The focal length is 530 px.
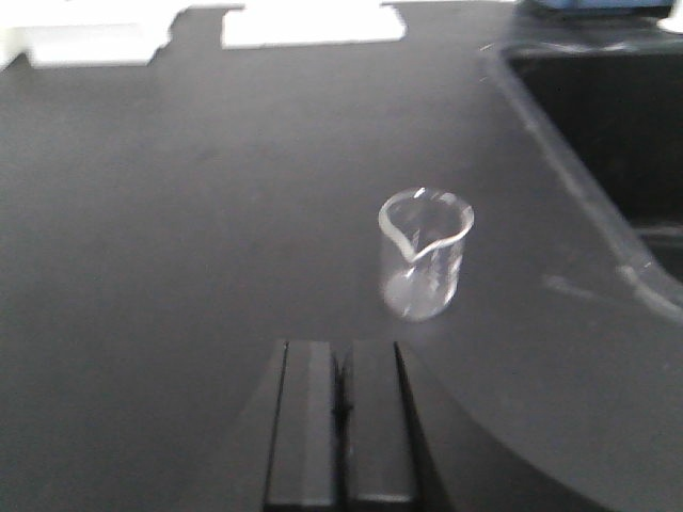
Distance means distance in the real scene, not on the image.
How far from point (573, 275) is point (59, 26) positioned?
0.550 m

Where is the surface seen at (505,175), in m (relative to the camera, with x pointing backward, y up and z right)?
(-0.422, 0.050, 0.131)

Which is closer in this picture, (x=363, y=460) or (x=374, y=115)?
(x=363, y=460)

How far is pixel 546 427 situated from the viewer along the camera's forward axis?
254mm

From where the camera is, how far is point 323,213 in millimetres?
387

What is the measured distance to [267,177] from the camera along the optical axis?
1.397 feet

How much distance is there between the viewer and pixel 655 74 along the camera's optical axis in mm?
636

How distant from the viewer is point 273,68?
0.591 metres

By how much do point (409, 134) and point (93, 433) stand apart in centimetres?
33.8

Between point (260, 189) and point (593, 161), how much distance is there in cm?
49.6

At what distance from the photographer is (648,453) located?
243 millimetres

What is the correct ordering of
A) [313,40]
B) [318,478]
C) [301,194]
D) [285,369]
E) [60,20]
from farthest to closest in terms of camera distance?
[313,40] > [60,20] > [301,194] > [285,369] > [318,478]

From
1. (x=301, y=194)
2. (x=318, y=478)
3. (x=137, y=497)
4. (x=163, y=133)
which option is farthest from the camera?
(x=163, y=133)

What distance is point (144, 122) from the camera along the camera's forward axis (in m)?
0.499

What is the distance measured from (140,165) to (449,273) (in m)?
0.284

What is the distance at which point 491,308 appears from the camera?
1.027ft

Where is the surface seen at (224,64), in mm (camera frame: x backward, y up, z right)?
(-602, 196, -131)

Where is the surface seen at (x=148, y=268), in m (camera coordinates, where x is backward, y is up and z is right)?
(-0.347, -0.020, -0.125)

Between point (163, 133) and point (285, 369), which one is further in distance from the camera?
point (163, 133)

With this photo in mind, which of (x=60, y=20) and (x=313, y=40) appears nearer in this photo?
(x=60, y=20)

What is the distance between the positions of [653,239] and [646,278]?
0.509 metres

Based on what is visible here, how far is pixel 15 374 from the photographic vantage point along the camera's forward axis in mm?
283
